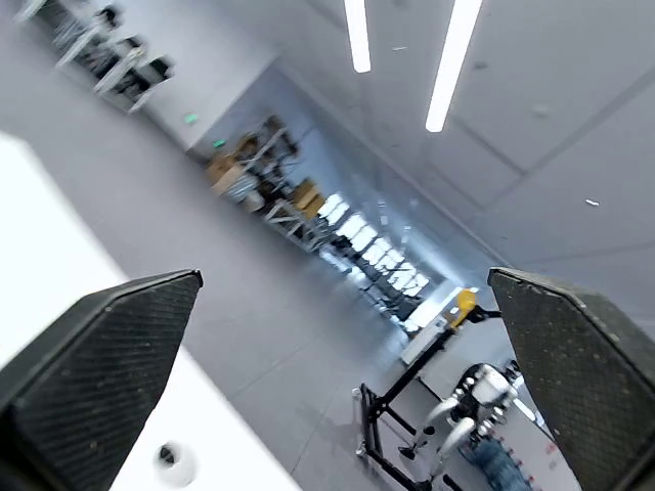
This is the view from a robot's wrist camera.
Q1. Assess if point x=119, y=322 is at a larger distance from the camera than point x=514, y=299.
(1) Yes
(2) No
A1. (2) No

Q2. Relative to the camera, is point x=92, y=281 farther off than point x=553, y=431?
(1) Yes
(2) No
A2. (1) Yes

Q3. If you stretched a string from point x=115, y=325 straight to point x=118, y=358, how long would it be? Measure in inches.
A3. 0.3in.

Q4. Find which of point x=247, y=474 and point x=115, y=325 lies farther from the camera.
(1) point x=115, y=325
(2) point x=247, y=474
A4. (2) point x=247, y=474

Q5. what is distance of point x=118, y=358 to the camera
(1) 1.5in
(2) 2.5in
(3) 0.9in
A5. (2) 2.5in

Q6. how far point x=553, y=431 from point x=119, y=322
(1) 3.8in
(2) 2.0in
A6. (1) 3.8in

